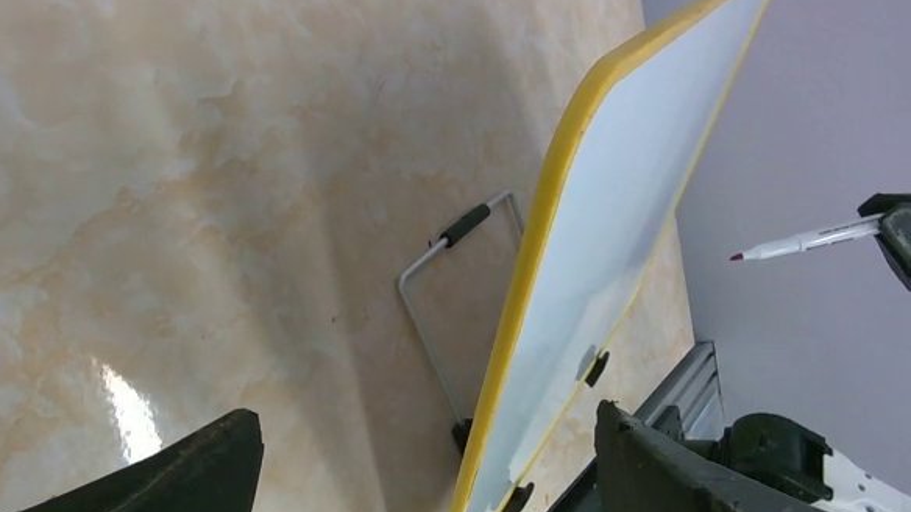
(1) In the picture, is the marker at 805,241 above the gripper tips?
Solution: yes
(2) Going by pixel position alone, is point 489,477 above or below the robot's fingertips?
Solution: below
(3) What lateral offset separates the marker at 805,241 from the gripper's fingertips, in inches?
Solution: 8.2 inches to the right
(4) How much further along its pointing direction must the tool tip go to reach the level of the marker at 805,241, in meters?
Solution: ~0.178 meters
